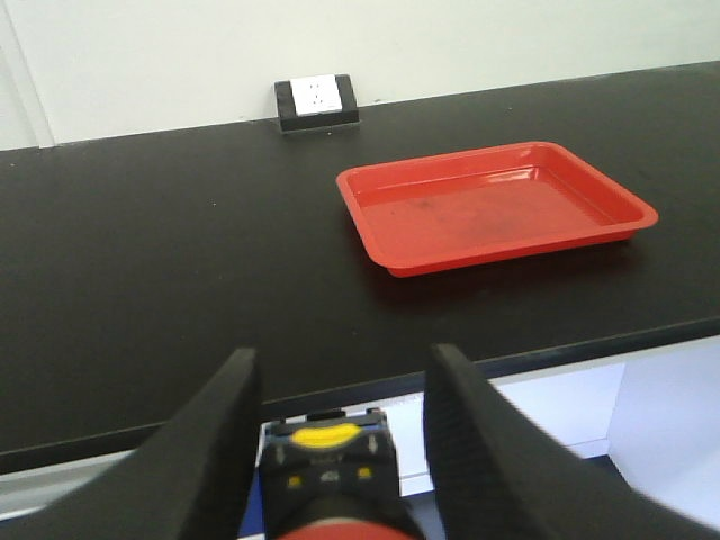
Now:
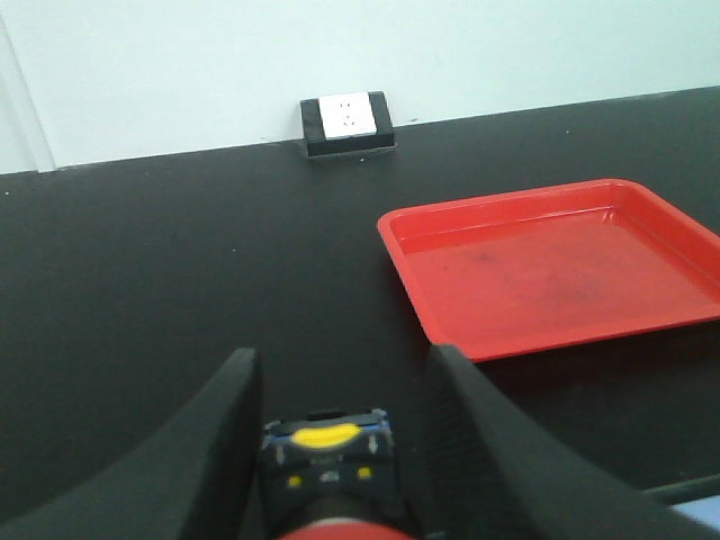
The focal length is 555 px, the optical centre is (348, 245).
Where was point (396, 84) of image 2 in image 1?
[360, 69]
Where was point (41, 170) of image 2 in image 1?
[41, 146]
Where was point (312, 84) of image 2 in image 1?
[284, 69]
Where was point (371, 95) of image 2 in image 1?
[338, 77]
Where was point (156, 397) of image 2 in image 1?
[151, 308]
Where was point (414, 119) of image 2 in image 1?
[377, 100]
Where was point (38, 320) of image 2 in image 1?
[49, 258]
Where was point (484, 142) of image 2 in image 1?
[437, 117]
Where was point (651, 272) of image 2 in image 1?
[559, 211]
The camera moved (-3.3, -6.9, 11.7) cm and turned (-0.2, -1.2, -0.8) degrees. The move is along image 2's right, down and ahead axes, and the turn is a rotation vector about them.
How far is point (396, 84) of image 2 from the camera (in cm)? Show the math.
In image 1: (360, 69)
Lens distortion: small
With the camera's turn undone = (360, 69) rotated by (0.2, 1.2, 0.8) degrees = (374, 67)
Disparity in x = 374 - 396 = -22 px
Pixels from centre = 374 - 348 = 26 px
Depth = (focal length · move right - pixels from centre · move ahead) / disparity = (555 · (-3.3) - 26 · 11.7) / (-22) = (-1831.5 - 304.2) / (-22) = -2135.7 / (-22) = 97.1 cm
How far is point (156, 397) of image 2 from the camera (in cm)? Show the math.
In image 1: (151, 308)
Lens distortion: small
With the camera's turn undone = (151, 308) rotated by (0.2, 1.2, 0.8) degrees = (163, 303)
Disparity in y = 303 - 397 = -94 px
Pixels from centre = 303 - 245 = 58 px
Depth = (focal length · move down - pixels from centre · move ahead) / disparity = (555 · (-6.9) - 58 · 11.7) / (-94) = (-3829.5 - 678.6) / (-94) = -4508.1 / (-94) = 48.0 cm
